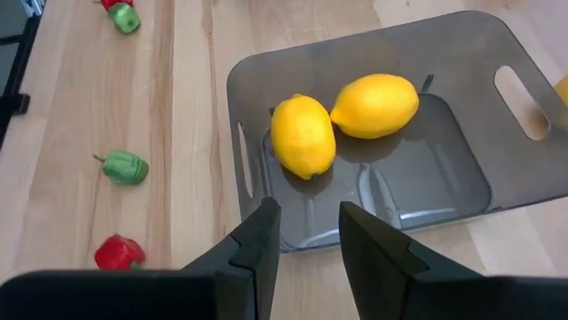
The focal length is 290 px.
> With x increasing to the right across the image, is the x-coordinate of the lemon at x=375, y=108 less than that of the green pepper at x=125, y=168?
No.
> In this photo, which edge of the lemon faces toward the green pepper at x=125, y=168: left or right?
Left.
